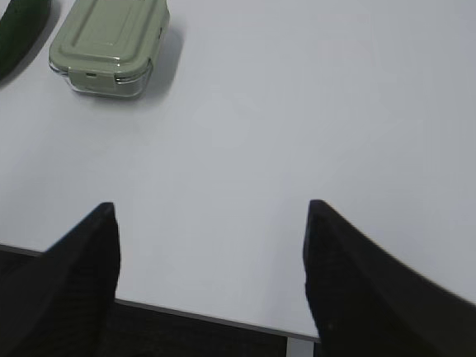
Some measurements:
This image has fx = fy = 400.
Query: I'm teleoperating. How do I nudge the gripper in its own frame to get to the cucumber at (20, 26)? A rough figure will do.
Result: The move is 8 inches to the left, 0 inches up and 15 inches forward.
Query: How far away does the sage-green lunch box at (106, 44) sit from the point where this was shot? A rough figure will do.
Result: The depth is 16 inches.
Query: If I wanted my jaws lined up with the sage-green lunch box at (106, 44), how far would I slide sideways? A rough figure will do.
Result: It's 4 inches to the left.
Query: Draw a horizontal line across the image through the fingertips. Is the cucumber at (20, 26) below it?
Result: No.
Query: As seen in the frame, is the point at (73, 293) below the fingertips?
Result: Yes.
